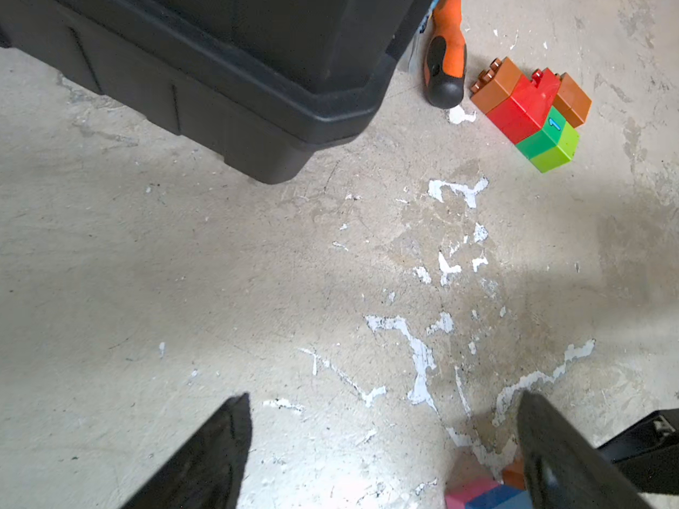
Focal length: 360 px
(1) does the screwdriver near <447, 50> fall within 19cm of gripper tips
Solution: no
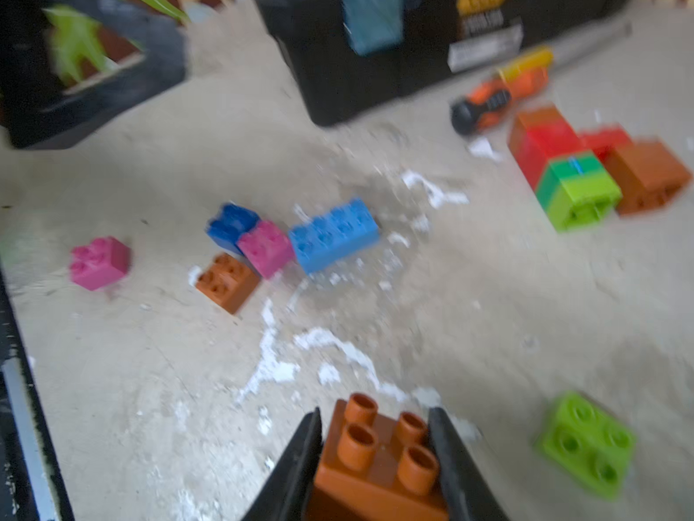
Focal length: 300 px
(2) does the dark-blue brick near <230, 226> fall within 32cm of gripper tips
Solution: yes
